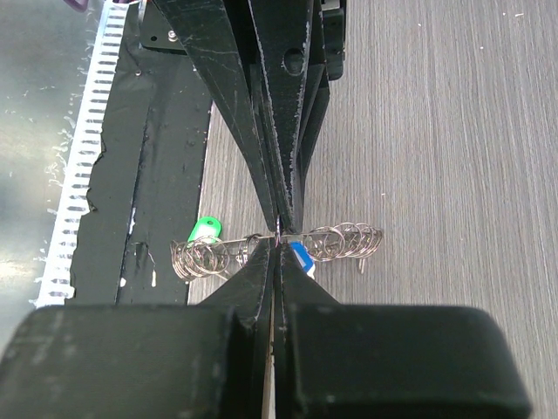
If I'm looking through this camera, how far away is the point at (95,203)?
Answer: approximately 312mm
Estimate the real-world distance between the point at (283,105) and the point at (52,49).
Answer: approximately 341mm
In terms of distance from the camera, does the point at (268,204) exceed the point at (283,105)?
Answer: yes
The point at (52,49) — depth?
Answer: approximately 345mm
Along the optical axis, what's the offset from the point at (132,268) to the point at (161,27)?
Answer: approximately 49mm
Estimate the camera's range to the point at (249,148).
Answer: approximately 141mm
